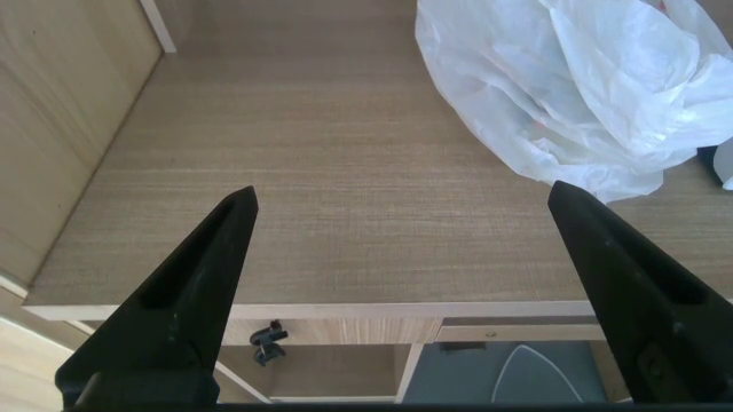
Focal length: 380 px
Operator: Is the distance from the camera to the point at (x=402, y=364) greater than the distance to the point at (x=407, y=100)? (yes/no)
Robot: yes
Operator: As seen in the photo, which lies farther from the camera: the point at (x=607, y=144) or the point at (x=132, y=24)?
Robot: the point at (x=132, y=24)
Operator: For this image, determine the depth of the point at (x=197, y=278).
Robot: 8.5 centimeters
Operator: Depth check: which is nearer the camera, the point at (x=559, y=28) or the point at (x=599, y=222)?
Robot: the point at (x=599, y=222)
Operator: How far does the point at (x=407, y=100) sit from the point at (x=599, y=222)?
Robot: 32.3 centimeters
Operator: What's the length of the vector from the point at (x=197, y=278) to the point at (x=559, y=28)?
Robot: 26.3 centimeters
